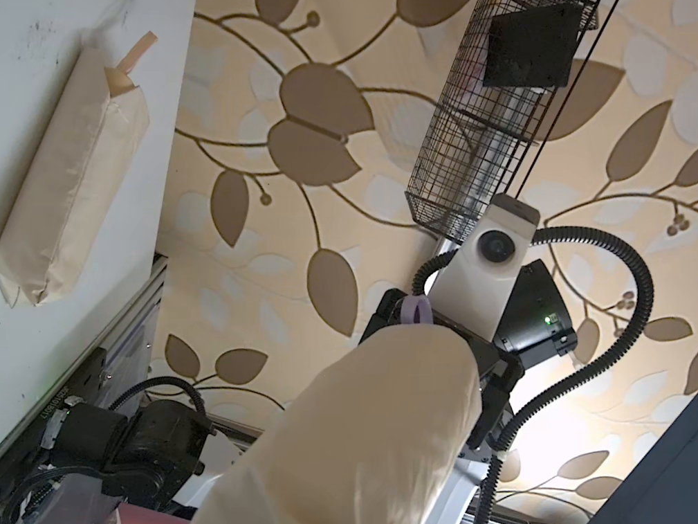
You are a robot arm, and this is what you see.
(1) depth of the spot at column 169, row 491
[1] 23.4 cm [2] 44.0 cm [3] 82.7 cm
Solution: [2] 44.0 cm
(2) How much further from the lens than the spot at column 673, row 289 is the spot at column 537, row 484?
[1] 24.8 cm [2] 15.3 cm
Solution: [2] 15.3 cm
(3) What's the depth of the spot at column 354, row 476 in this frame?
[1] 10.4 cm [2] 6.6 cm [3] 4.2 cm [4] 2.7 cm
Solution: [1] 10.4 cm
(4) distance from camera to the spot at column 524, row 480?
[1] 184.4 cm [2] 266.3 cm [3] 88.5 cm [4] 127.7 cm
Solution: [3] 88.5 cm
